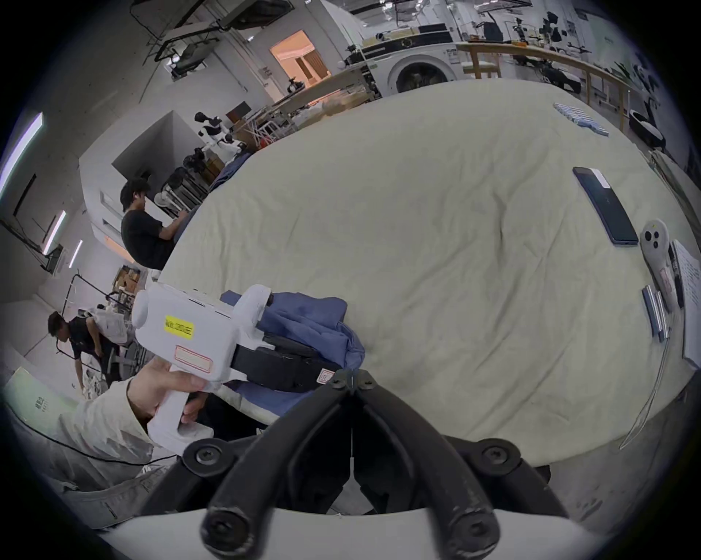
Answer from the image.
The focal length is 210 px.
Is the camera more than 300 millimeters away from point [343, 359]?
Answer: Nope
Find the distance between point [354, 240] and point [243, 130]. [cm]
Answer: 500.2
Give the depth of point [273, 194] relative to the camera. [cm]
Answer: 54.3
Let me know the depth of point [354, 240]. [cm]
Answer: 32.2
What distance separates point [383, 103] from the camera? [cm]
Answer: 63.7
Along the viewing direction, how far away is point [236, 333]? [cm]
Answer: 15.8
